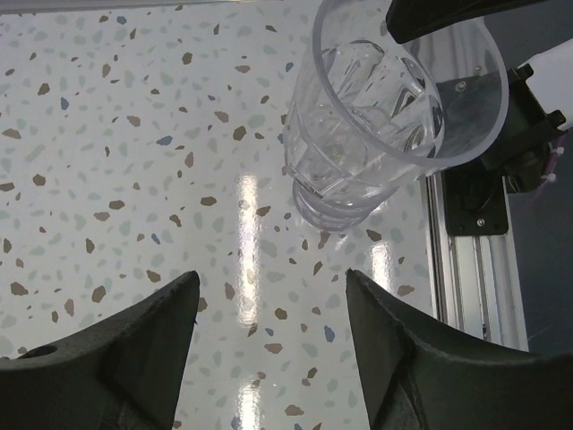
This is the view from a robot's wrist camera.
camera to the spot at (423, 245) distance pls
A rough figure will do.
~42 cm

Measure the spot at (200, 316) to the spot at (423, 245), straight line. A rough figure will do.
~28 cm

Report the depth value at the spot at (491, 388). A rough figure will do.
~5 cm

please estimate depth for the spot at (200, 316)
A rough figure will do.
~42 cm

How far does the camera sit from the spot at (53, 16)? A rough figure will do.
~50 cm

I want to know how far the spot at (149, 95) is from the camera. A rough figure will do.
~47 cm

